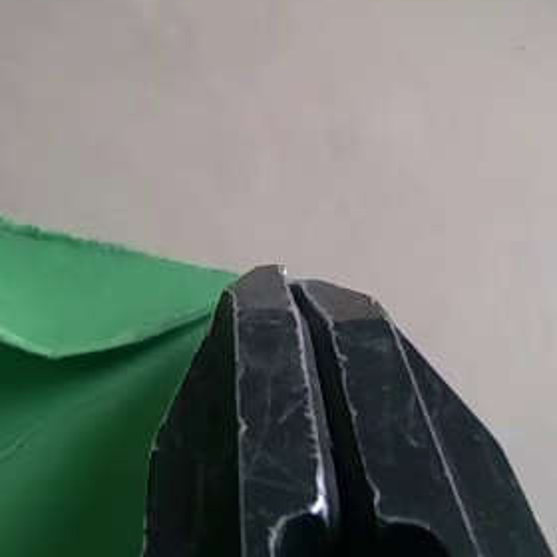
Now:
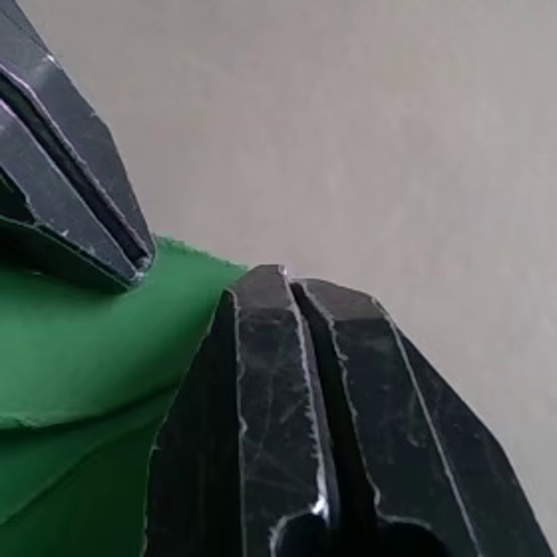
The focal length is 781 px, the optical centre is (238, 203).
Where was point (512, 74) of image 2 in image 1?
[432, 80]
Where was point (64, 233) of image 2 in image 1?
moved
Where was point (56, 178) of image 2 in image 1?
moved
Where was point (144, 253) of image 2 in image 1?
moved
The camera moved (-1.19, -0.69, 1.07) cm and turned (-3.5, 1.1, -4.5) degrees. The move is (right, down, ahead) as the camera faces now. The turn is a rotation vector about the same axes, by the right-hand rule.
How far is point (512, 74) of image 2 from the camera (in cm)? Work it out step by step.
Match in image 1: (432, 80)
Lens distortion: small
With the camera's turn undone = (432, 80) rotated by (3.5, -1.1, 4.5) degrees = (429, 47)
Disparity in x = 429 - 512 = -83 px
Pixels from centre = 429 - 238 = 191 px
Depth = (focal length · move right - pixels from centre · move ahead) / disparity = (781 · (-1.19) - 191 · 1.07) / (-83) = (-929.39 - 204.37) / (-83) = -1133.76 / (-83) = 13.7 cm
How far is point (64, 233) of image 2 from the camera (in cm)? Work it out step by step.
Match in image 1: it moved, so can't triangulate
Depth by eye ≈ 9.4 cm
